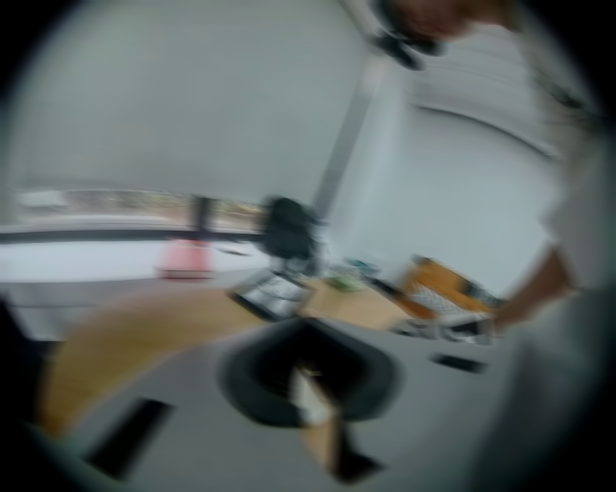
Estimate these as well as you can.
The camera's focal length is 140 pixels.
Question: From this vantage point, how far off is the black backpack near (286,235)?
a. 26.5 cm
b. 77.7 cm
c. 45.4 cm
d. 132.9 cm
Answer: b

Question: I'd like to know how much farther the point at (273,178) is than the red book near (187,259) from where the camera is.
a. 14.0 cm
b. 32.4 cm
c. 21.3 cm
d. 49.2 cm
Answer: b

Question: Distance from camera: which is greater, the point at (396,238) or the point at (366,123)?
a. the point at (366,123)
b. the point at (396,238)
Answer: b

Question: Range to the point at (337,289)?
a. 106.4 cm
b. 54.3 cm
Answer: b

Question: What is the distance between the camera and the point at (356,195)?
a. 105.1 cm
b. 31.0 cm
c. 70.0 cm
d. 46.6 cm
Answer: a

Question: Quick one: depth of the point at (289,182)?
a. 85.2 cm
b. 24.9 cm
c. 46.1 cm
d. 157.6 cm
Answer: a

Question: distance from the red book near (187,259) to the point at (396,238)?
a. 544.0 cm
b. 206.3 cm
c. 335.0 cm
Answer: b

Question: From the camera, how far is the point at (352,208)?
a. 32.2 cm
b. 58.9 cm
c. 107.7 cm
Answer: c

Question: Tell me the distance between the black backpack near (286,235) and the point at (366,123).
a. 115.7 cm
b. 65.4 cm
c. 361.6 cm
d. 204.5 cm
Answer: a

